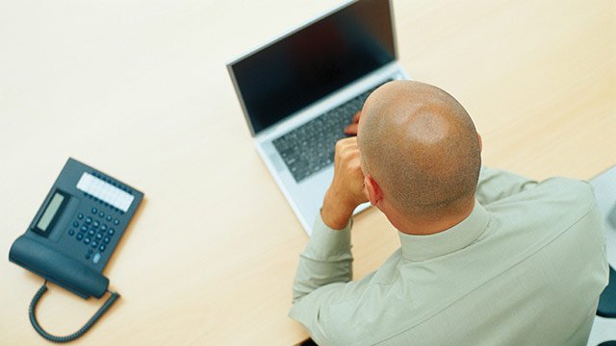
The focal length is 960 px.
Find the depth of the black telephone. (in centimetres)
158 centimetres.
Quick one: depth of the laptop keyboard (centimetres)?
165 centimetres.
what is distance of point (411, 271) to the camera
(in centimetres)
134 centimetres.
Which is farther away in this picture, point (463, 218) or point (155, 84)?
Point (155, 84).
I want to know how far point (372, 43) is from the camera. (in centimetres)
164 centimetres.
